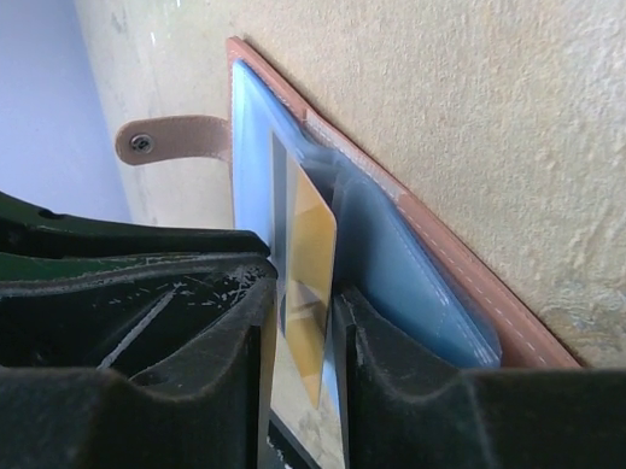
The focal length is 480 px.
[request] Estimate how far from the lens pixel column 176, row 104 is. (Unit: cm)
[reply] 28 centimetres
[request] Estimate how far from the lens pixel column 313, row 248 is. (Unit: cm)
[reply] 13 centimetres
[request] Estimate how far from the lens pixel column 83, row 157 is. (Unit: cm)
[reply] 67 centimetres
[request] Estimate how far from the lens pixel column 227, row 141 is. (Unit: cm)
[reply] 20 centimetres
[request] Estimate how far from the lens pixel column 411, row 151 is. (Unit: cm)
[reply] 11 centimetres
